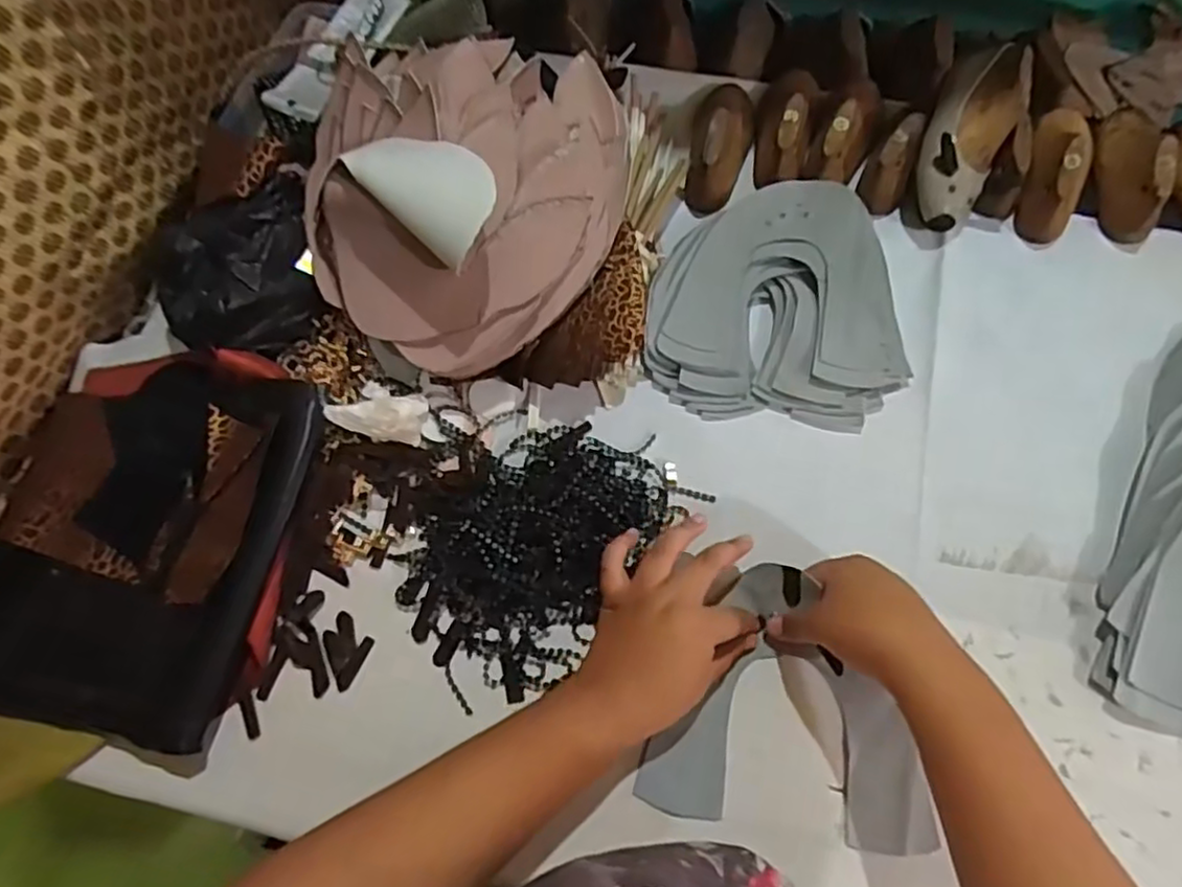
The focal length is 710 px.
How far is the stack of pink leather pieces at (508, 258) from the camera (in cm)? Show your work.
Edge pixels: (466, 37), (466, 379)
Actual size: about 24.1 cm
Size in the image = 379 - 37 = 342 px
Depth = focal length * actual size / size in the image = 710 * 24.1 / 342 = 50.0 cm
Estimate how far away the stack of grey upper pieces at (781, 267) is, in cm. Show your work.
Edge pixels: (644, 356), (907, 358)
Actual size: about 20.0 cm
Size in the image = sqrt((907 - 644)^2 + (358 - 356)^2) = 263 px
Depth = focal length * actual size / size in the image = 710 * 20.0 / 263 = 54.0 cm
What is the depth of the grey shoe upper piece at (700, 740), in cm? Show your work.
Edge pixels: (632, 790), (928, 790)
Actual size: about 18.2 cm
Size in the image = 928 - 632 = 296 px
Depth = focal length * actual size / size in the image = 710 * 18.2 / 296 = 43.7 cm
